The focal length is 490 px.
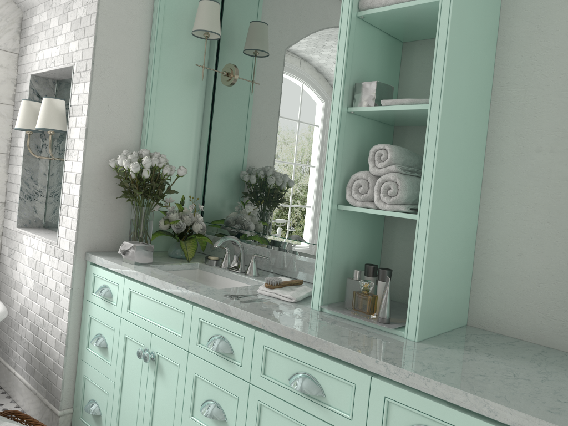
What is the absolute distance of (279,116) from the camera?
290 centimetres

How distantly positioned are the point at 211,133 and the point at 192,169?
0.91 feet

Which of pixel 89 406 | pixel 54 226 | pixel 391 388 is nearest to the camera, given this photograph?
pixel 391 388

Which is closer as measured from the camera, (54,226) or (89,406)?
(89,406)

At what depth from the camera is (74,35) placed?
302 centimetres

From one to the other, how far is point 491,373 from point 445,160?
74cm

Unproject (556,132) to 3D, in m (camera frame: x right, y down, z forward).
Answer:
(1.05, -0.23, 1.89)

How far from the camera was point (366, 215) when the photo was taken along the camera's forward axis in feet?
7.42

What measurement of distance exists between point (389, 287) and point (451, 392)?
55cm

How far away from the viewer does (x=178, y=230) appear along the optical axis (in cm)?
293

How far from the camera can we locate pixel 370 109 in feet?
6.57

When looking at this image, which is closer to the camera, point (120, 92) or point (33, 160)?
point (120, 92)

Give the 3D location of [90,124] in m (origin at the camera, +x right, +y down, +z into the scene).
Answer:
(-1.13, -0.40, 2.87)

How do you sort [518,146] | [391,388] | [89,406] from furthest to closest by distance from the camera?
[89,406] → [518,146] → [391,388]

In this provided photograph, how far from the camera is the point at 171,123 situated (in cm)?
320

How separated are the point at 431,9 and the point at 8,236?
325 centimetres

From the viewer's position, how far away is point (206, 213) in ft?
10.9

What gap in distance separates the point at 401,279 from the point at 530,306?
22.1 inches

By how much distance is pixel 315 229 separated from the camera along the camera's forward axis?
8.75 feet

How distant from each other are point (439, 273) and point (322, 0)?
1.66 meters

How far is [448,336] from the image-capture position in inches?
74.1

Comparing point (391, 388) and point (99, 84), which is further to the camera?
point (99, 84)

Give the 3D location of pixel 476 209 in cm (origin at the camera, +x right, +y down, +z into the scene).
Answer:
(80, 7, 205)
